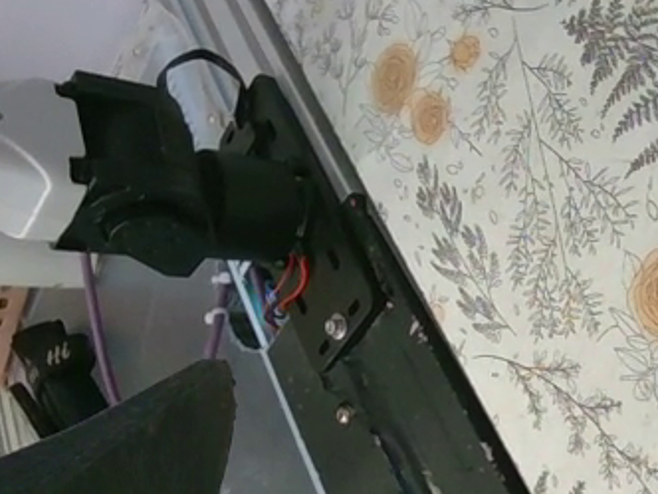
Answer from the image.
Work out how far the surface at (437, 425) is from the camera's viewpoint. Looking through the camera, the surface at (437, 425) is about 16.8 in away.
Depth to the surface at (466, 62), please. The surface at (466, 62) is at a depth of 17.1 in.
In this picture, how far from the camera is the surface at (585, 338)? The photo places the surface at (585, 338) at a depth of 14.1 in.
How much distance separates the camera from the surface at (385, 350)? The surface at (385, 350) appears at a camera distance of 18.3 in.
